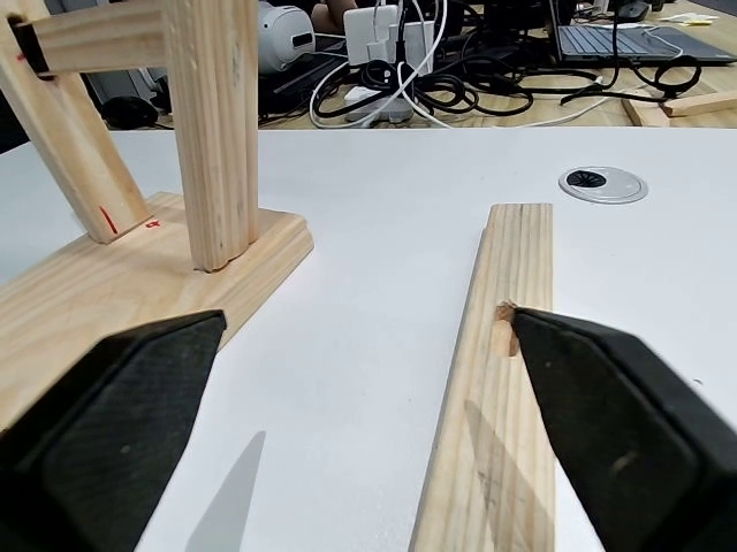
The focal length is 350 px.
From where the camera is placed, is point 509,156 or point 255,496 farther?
point 509,156

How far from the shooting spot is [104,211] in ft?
0.716

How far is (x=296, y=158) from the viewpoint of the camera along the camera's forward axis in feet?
1.198

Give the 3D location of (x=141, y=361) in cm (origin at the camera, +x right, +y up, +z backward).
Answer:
(-4.2, -1.2, -6.5)

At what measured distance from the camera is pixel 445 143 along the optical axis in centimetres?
35.2

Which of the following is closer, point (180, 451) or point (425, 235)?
point (180, 451)

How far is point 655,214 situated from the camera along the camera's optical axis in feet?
0.754

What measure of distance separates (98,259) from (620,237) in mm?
319

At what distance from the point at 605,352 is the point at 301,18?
0.675 metres

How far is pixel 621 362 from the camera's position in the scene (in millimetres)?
60

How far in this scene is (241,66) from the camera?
0.148m

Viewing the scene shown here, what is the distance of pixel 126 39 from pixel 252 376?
0.159m

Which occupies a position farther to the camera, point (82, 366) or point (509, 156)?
point (509, 156)

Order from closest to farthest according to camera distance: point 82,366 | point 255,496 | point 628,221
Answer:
1. point 82,366
2. point 255,496
3. point 628,221

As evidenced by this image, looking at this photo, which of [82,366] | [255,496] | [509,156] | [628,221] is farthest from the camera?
[509,156]

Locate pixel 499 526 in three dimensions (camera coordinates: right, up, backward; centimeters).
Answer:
(3.7, -6.4, -9.8)

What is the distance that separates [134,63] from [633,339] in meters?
0.213

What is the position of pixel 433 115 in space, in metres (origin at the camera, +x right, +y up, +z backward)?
(0.078, 0.214, -0.414)

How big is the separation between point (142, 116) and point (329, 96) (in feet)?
0.961

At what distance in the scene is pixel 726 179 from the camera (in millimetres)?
250

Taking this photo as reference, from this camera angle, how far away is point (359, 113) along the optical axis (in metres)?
0.447

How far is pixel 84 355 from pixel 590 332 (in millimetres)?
95

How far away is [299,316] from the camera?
0.639 ft
